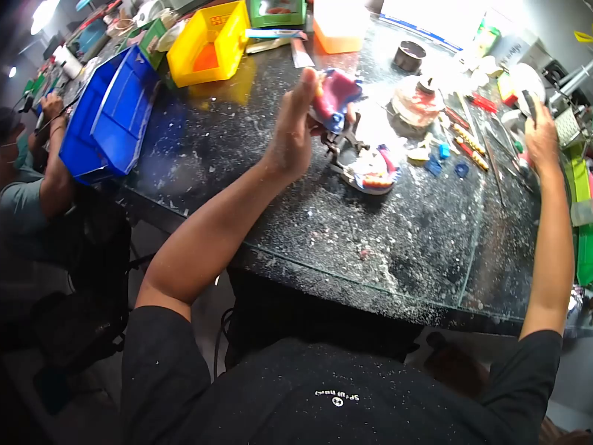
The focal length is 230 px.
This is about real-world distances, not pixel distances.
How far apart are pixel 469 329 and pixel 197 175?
465mm

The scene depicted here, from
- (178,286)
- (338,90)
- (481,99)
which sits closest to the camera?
(338,90)

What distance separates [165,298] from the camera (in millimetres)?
223

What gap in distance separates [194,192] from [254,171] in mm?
119

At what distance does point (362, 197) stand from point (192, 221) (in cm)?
20.6

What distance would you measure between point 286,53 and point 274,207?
0.280 meters

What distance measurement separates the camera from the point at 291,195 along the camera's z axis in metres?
0.286

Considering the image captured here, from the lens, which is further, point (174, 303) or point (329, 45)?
point (329, 45)

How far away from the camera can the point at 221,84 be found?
0.319m

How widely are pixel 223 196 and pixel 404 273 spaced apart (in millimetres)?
235

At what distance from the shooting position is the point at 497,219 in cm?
26.0

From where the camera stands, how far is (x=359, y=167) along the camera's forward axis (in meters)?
0.271

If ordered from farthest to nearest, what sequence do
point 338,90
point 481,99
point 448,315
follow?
point 481,99, point 448,315, point 338,90

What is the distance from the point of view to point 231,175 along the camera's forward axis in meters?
0.295

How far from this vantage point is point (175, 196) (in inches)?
11.72

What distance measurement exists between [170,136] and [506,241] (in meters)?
0.579

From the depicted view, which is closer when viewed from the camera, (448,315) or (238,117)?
(448,315)

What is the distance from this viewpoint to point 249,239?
0.284 m

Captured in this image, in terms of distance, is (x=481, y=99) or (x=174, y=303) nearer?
(x=174, y=303)

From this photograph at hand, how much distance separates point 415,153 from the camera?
284mm

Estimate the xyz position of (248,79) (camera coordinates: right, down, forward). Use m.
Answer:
(-0.085, -0.234, 0.317)

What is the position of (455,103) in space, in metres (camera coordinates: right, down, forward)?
(0.277, -0.213, 0.291)

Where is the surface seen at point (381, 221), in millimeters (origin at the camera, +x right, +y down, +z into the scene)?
(107, -1, 274)
